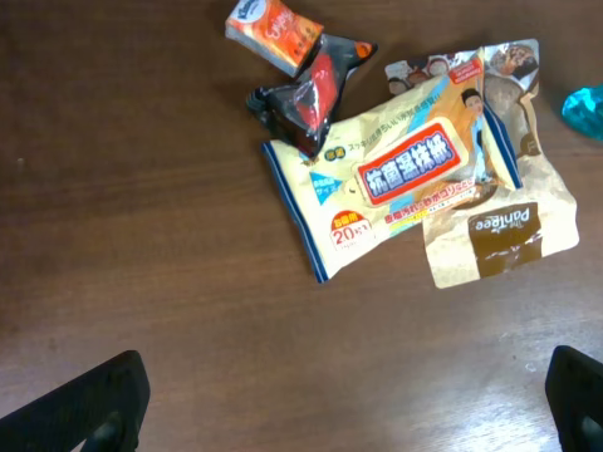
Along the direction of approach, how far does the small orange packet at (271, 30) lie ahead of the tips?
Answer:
326 mm.
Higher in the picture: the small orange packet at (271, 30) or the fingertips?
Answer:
The small orange packet at (271, 30).
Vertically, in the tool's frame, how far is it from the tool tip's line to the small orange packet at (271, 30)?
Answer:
Up by 70 mm.
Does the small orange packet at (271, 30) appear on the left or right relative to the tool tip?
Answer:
Left.
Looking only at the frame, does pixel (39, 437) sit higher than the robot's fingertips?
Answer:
No.
